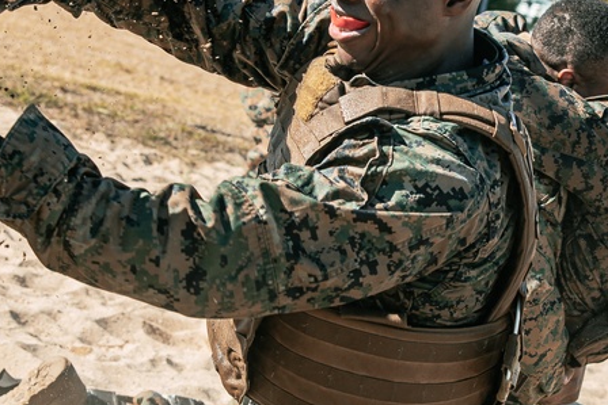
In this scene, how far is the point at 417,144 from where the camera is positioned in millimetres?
2651

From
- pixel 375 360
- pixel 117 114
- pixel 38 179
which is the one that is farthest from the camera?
pixel 117 114

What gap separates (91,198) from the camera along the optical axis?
95.3 inches

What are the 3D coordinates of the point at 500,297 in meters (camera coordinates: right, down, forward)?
(0.44, 0.21, 2.95)

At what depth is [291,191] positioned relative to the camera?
2.54 m

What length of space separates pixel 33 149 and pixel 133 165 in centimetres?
582

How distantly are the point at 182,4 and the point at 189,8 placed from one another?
2 centimetres

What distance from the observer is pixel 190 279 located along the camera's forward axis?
2.44 metres

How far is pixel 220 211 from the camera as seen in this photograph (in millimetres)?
2482

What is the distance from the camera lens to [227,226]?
2.47 m

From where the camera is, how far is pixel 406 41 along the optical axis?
117 inches

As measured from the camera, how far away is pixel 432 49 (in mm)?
2977

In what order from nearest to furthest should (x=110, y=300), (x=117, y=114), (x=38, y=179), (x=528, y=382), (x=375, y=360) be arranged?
(x=38, y=179)
(x=375, y=360)
(x=528, y=382)
(x=110, y=300)
(x=117, y=114)

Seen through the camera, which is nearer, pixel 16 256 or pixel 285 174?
pixel 285 174

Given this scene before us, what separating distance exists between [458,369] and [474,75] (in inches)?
26.2

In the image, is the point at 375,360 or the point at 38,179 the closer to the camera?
the point at 38,179

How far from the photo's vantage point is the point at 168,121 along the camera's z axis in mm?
9914

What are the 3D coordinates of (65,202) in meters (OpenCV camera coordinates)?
(-0.46, 0.00, 2.40)

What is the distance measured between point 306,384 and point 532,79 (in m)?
1.58

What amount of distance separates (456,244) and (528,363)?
176 cm

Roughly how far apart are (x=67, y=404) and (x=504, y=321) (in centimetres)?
231

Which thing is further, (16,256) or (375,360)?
(16,256)

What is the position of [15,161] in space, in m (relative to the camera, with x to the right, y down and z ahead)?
(-0.54, -0.08, 2.35)
